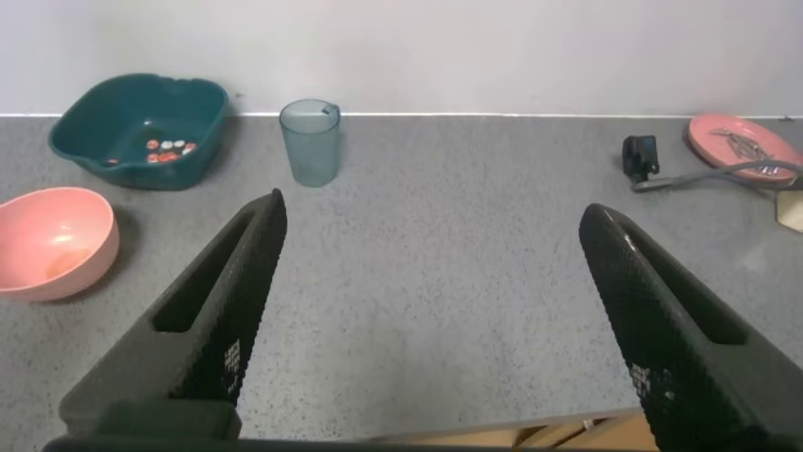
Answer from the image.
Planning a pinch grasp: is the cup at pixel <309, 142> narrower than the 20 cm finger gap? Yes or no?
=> Yes
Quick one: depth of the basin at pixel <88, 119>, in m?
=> Its depth is about 0.60 m.
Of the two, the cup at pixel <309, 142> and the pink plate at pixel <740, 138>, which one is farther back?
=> The pink plate is further away.
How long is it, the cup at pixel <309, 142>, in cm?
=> Around 13 cm long.
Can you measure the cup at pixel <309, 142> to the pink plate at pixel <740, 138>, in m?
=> About 0.85 m apart.
